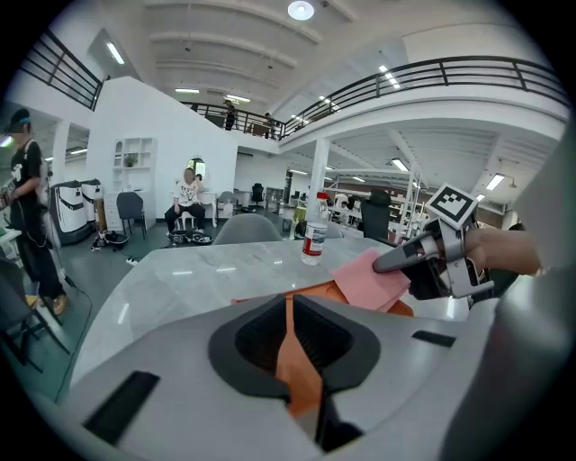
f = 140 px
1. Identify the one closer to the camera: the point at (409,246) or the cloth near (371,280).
The point at (409,246) is nearer.
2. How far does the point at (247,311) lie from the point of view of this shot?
Estimated at 7.5 centimetres.
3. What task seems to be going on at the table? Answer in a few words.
Handling a pink cloth with grippers
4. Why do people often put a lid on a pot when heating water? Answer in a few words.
So it boils faster
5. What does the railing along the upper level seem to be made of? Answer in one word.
Metal
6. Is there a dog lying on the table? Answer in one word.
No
